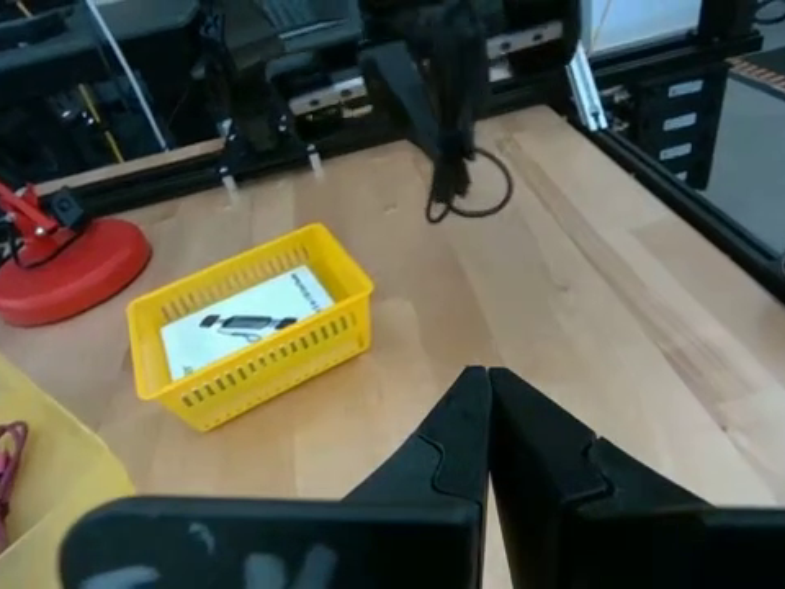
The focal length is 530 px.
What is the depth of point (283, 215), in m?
0.57
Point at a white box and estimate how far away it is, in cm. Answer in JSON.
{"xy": [259, 311], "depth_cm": 37.6}
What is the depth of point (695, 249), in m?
0.41
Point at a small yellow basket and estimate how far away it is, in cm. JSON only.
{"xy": [251, 375], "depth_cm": 33.2}
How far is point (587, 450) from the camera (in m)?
0.07
